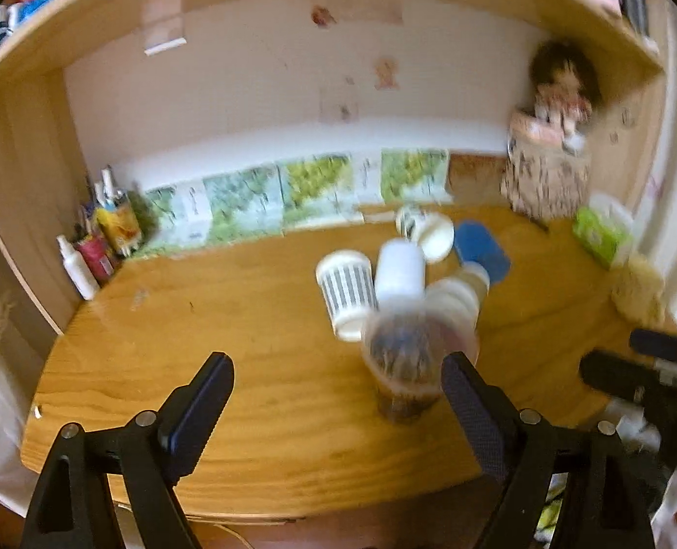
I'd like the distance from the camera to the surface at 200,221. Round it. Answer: Roughly 59 centimeters
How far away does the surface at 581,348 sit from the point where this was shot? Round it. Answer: Roughly 31 centimeters
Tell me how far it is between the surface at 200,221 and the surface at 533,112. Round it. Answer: Roughly 79 centimeters
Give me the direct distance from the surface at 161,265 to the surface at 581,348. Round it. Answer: Roughly 70 centimeters
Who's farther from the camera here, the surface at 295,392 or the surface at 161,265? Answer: The surface at 161,265
